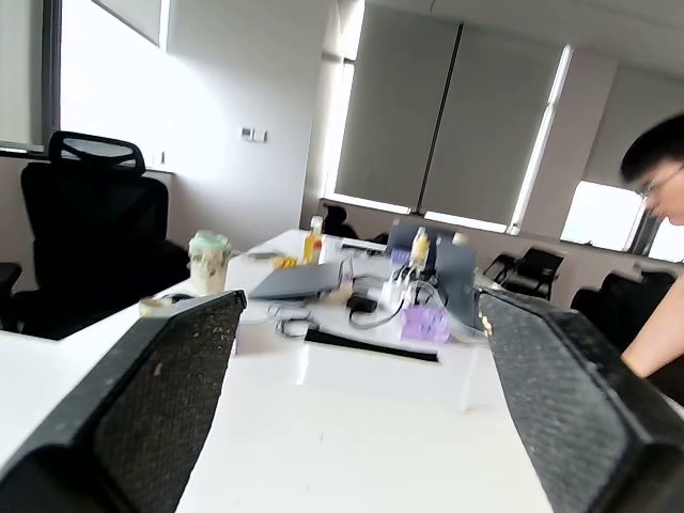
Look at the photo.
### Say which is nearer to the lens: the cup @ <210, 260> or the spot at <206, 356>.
The spot at <206, 356>.

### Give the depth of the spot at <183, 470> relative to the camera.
6.8 cm.

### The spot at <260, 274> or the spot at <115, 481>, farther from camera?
The spot at <260, 274>.

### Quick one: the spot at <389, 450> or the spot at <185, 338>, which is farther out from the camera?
The spot at <389, 450>.

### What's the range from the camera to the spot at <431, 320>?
76.2 cm.

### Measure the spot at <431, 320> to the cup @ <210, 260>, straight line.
52.6 cm.

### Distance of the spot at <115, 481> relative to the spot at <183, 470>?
2.0 cm.

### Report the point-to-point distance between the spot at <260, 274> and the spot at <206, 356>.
100.7 cm.

